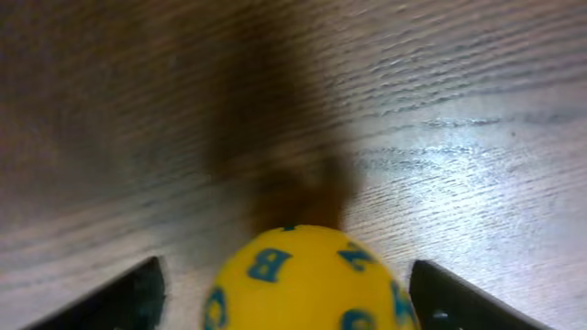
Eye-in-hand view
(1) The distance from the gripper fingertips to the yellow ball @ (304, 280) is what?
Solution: approx 23 millimetres
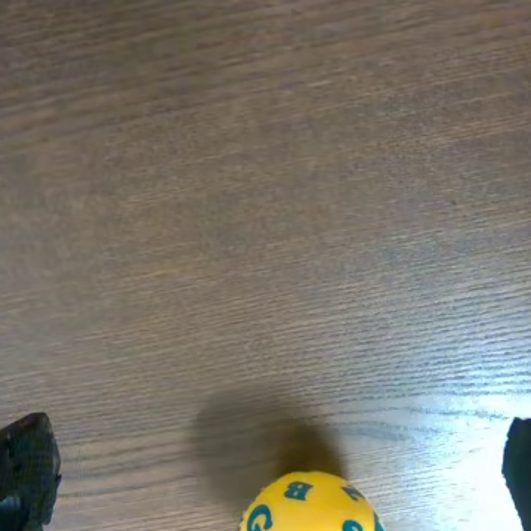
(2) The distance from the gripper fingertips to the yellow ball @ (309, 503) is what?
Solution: approx 116 millimetres
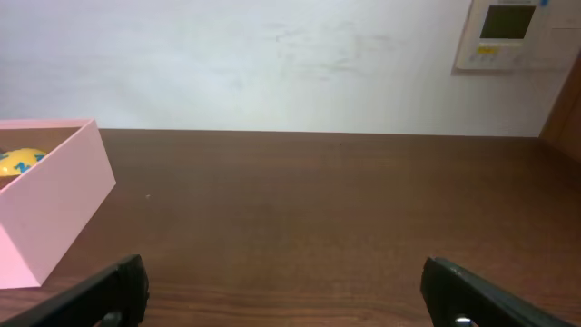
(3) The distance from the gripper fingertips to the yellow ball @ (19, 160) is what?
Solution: approx 427 millimetres
